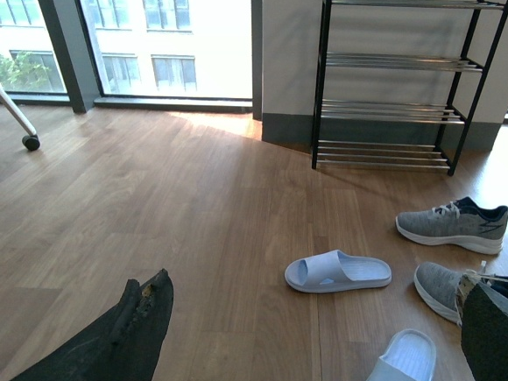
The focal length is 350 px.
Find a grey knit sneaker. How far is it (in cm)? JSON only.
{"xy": [468, 226], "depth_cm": 83.4}
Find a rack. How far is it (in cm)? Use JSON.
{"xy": [345, 152], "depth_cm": 135.6}
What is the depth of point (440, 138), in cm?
134.6
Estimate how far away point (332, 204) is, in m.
1.039
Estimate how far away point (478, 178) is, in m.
1.180
